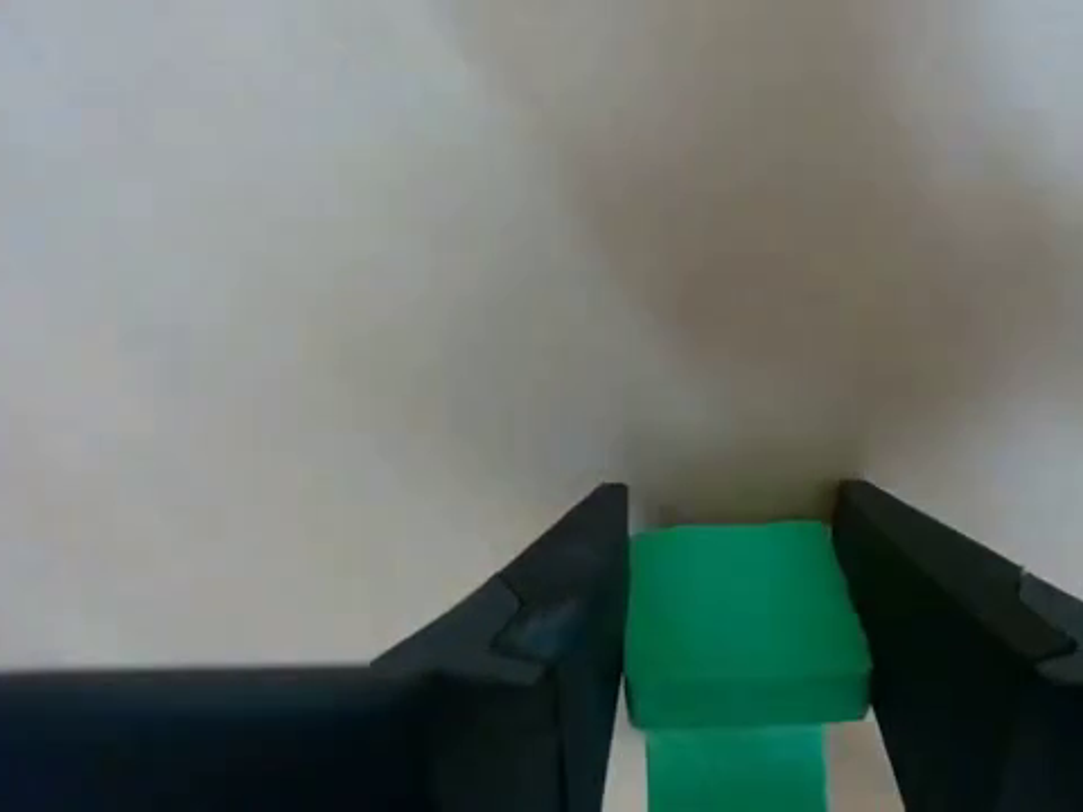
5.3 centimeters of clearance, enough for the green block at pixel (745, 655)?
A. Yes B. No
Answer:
A
